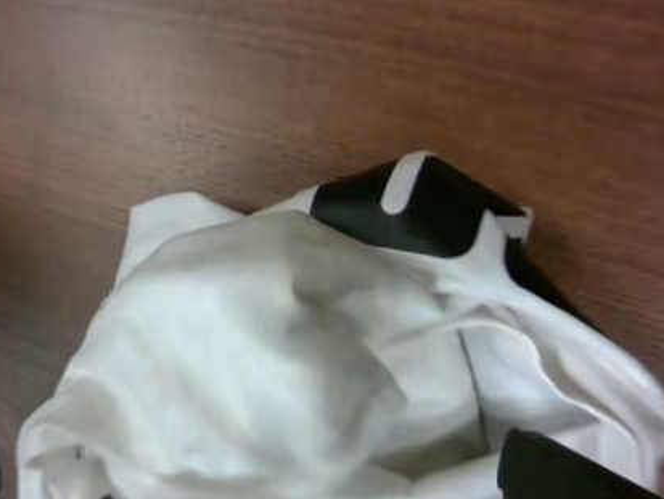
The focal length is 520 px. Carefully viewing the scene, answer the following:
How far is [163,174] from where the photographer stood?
24.9 centimetres

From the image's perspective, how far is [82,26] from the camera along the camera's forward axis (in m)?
0.251

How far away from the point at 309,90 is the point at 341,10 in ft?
0.119

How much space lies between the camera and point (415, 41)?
0.227 metres

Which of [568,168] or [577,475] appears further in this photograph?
[568,168]

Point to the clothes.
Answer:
(266, 359)

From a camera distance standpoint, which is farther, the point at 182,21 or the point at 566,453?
the point at 182,21

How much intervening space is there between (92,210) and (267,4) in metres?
0.133

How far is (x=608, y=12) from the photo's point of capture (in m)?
0.215

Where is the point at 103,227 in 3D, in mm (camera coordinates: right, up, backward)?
(-118, 11, -256)

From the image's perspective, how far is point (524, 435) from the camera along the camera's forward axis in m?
0.094

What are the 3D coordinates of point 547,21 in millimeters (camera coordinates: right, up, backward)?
(83, 89, -218)

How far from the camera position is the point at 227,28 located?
0.239m

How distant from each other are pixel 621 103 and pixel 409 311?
118mm

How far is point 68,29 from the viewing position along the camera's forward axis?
0.828ft

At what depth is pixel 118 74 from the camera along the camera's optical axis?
0.249m

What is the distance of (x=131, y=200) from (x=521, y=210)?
0.180 m

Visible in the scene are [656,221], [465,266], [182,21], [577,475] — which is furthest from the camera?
[182,21]
